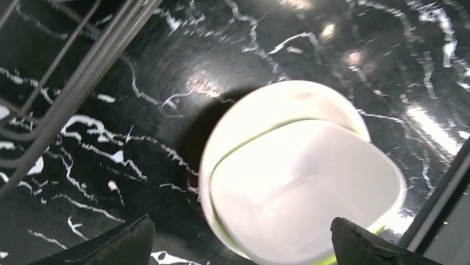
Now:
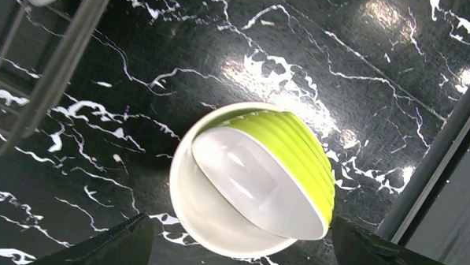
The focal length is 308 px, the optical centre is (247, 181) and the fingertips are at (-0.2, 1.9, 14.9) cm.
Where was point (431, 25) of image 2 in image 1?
[444, 71]
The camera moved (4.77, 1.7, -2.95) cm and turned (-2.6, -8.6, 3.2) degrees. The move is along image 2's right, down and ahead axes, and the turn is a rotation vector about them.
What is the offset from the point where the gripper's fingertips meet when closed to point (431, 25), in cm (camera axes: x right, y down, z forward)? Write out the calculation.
Same point in image 1: (444, 71)
Lens distortion: small
With the camera's turn undone = (444, 71) rotated by (2.6, 8.6, -3.2) degrees = (513, 27)
Disparity in x = 513 − 431 = 82 px
Pixels from centre = 513 − 247 = 266 px
Depth = (focal length × move right − pixels from centre × move ahead) ÷ disparity = (308 × 4.77 − 266 × (-2.95)) ÷ 82 = (1469.16 − (-784.7)) ÷ 82 = 2253.86 ÷ 82 = 27.5 cm
Right of the camera ≈ 16.6 cm
Down from the camera ≈ -14.1 cm
Offset = (right, down, depth) − fingertips = (16.6, -14.1, 27.5) − (-0.2, 1.9, 14.9) = (16.8, -16.0, 12.6) cm
Between the fingers? no
